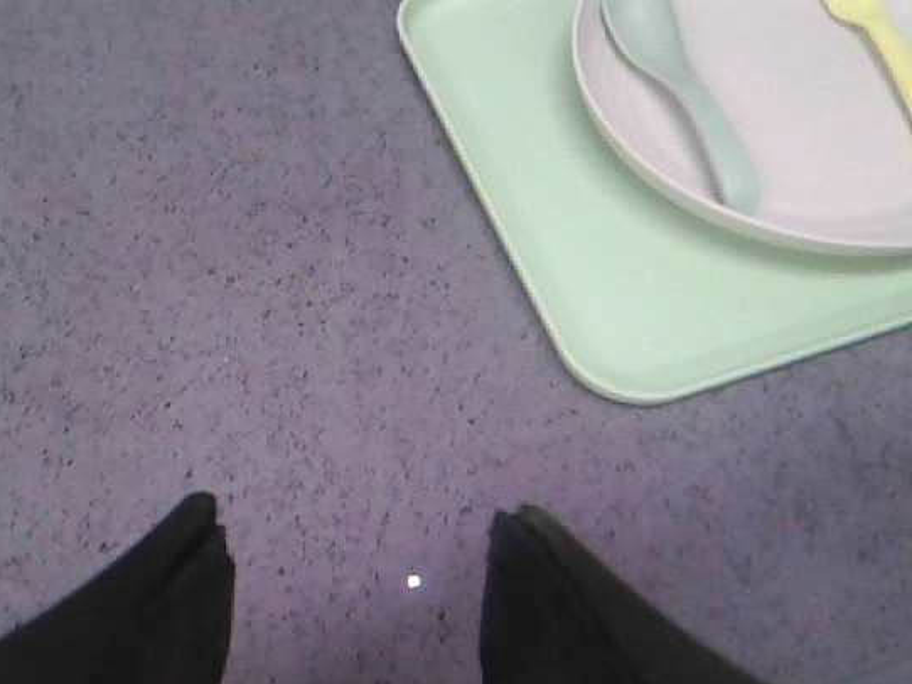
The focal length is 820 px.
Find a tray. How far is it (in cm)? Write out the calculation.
Location: (663, 307)
Endpoints: (415, 69), (799, 360)
Apparent size = sqrt((799 - 415)^2 + (360 - 69)^2) = 482 px
Real size ≈ 22.2 cm
Distance from the camera = focal length * real size / apparent size = 820 * 22.2 / 482 = 37.8 cm
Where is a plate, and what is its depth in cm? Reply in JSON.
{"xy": [801, 85], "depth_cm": 40.9}
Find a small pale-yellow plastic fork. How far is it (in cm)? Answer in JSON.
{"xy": [887, 49], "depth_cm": 41.7}
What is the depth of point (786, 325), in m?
0.346
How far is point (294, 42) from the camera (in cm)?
44.0
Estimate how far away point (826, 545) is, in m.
0.305
